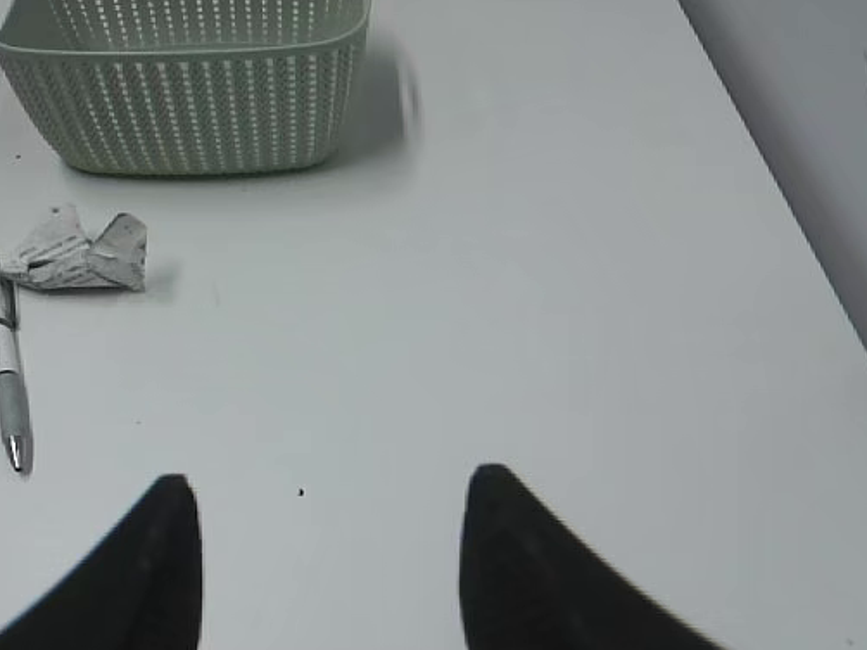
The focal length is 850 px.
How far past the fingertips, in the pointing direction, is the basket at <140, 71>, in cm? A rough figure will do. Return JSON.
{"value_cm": 36}

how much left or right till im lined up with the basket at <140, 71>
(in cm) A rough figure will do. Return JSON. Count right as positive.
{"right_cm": -9}

